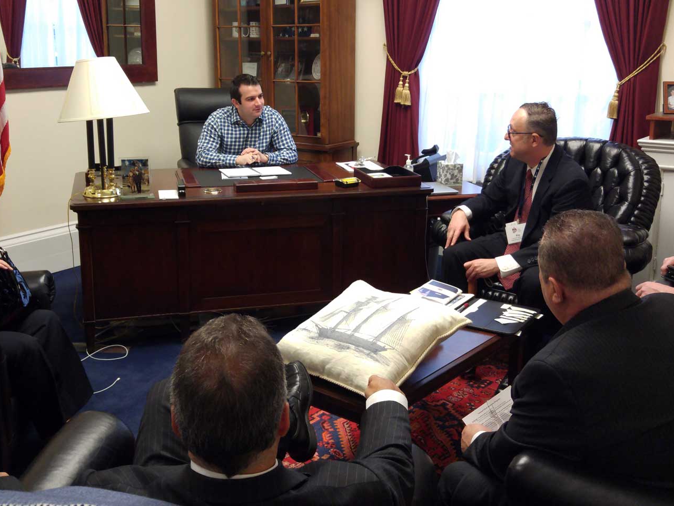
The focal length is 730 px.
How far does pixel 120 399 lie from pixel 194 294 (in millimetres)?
701

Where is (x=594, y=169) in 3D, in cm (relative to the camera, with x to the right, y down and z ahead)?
(125, -41, 363)

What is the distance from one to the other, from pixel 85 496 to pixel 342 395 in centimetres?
116

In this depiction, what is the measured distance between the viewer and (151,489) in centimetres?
121

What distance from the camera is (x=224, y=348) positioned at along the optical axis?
118 centimetres

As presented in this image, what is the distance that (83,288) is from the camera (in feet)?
11.0

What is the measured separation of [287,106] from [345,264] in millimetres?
2226

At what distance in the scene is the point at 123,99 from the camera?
3.49 metres

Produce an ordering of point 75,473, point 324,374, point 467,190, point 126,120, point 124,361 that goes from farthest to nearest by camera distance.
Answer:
1. point 126,120
2. point 467,190
3. point 124,361
4. point 324,374
5. point 75,473

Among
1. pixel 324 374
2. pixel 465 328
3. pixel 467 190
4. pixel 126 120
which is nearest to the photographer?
pixel 324 374

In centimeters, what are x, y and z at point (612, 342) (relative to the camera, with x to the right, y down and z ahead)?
(58, 19, 157)

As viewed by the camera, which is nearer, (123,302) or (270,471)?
(270,471)

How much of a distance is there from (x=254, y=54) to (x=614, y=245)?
170 inches

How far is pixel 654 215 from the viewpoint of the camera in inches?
160

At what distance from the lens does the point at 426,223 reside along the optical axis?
3.77 m

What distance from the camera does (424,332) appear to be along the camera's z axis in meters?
2.20

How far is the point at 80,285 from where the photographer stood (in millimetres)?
4479

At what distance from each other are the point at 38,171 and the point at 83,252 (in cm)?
157

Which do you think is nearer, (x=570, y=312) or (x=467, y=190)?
(x=570, y=312)

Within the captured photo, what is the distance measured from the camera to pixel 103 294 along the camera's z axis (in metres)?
3.38

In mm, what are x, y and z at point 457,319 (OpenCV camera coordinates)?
(386, 212, 2372)

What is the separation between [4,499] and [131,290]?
8.18ft

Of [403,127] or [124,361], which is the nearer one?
[124,361]
